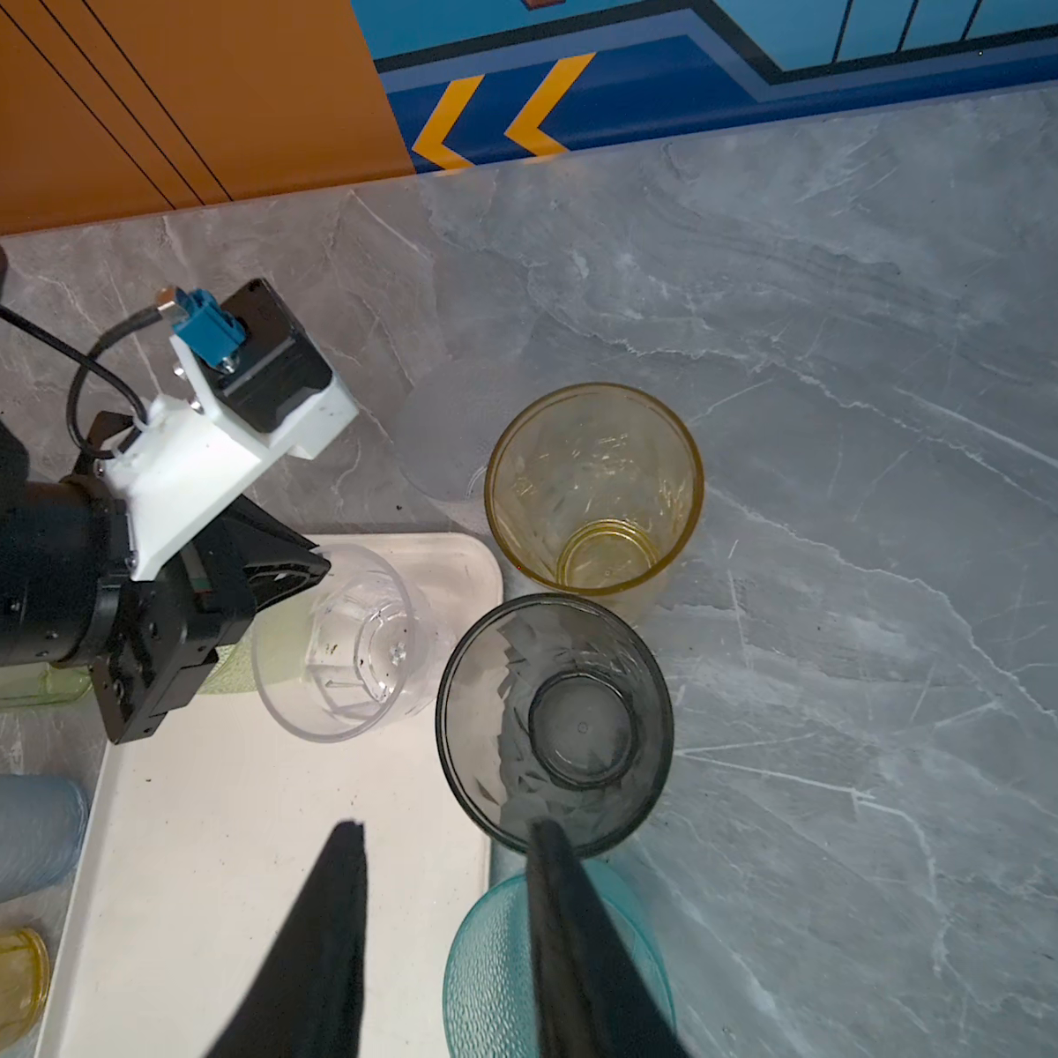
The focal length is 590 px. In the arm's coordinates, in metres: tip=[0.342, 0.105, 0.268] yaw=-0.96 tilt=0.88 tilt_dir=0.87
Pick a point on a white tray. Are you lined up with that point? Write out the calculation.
White tray: at (219, 799)
Where the gripper would land if it went straight down: (556, 801)
Gap right in the picture ≈ -0.233 m
Gap up in the picture ≈ -0.008 m
Picture right, in the arm's axes = (cos(yaw), sin(yaw)) = (cos(-0.96), sin(-0.96)) = (0.574, -0.819)
Picture up, in the arm's axes = (-sin(yaw), cos(yaw)) = (0.819, 0.574)
Move = gap right × picture right + gap up × picture up = -0.233 × (0.574, -0.819) + (-0.008) × (0.819, 0.574) = (-0.140, 0.186) m
New position = tip + move = (0.342, 0.105) + (-0.140, 0.186) = (0.202, 0.291) m
Length of the move = √((-0.140)² + 0.186²) = 0.233 m
Lined up (within 0.02 m)? 0.233 ≥ 0.02, so no
